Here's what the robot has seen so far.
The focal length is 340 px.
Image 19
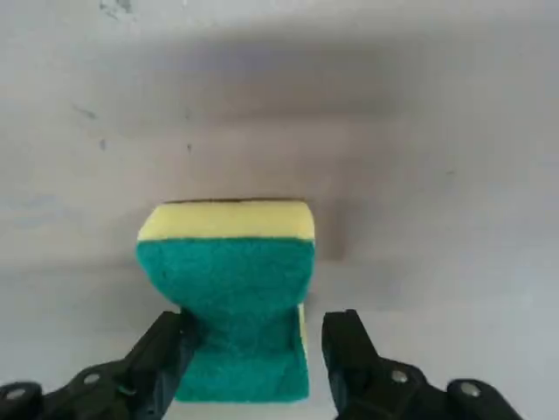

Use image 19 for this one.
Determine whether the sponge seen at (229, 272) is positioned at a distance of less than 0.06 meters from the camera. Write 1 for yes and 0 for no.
0
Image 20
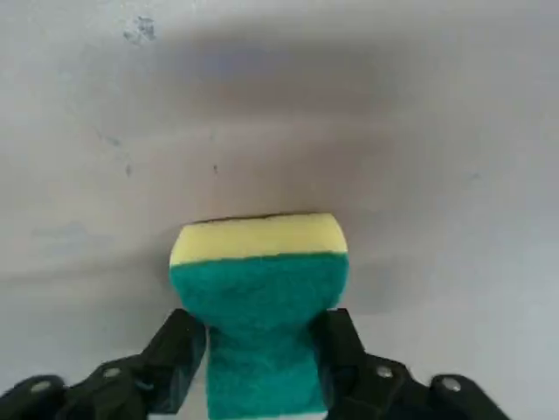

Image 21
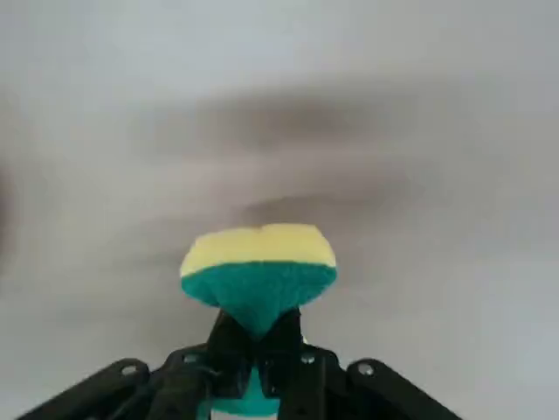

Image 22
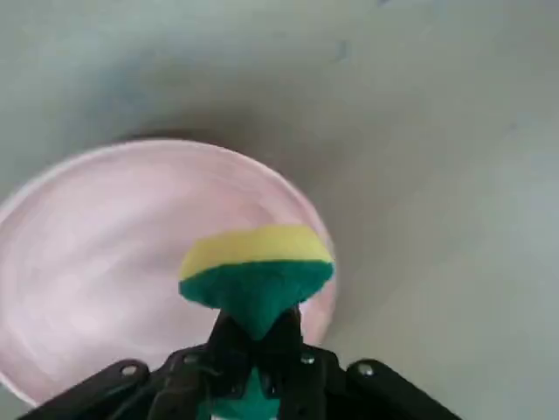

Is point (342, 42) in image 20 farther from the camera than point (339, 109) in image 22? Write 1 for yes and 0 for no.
0
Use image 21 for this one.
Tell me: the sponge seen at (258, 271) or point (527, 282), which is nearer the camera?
The sponge seen at (258, 271)
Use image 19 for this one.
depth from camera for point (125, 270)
About 0.16 meters
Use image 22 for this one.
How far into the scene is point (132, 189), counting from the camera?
About 0.19 meters
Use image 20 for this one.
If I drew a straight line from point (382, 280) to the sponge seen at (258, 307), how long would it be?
About 0.07 meters
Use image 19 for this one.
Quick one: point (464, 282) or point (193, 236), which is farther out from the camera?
Point (464, 282)
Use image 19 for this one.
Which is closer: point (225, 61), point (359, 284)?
Point (225, 61)
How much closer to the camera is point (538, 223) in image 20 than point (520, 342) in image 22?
0.20 meters
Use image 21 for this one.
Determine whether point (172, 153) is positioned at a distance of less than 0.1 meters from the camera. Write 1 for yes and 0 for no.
0
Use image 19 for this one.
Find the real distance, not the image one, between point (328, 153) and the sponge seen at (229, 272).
About 0.06 meters
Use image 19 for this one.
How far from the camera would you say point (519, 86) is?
About 0.12 meters
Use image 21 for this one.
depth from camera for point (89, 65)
About 0.17 meters
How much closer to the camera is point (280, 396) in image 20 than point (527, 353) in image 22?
0.20 meters
